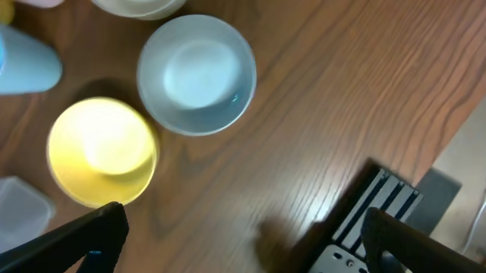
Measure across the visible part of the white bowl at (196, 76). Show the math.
Physical size: about 12.9 cm
Opposite edges: (137, 75), (256, 75)
Apparent size = 256 - 137 = 119 px
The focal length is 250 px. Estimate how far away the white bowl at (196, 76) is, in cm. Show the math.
Distance = focal length * physical size / apparent size = 250 * 12.9 / 119 = 27.1 cm
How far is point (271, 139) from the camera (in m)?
0.296
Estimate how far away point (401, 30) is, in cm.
27.6
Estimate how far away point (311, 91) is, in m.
0.288
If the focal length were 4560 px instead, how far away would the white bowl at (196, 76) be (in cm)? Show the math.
Distance = focal length * physical size / apparent size = 4560 * 12.9 / 119 = 494.3 cm
